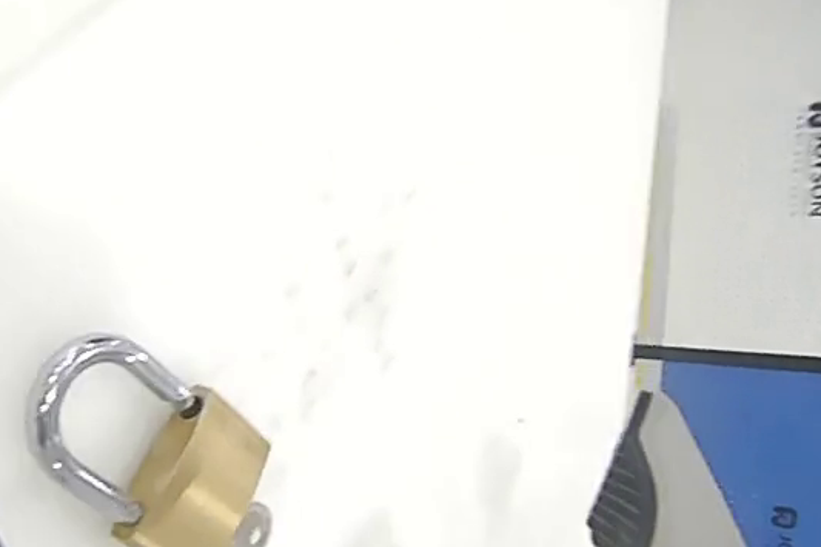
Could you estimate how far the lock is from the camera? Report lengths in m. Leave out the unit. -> 0.183
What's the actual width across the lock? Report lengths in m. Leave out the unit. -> 0.042
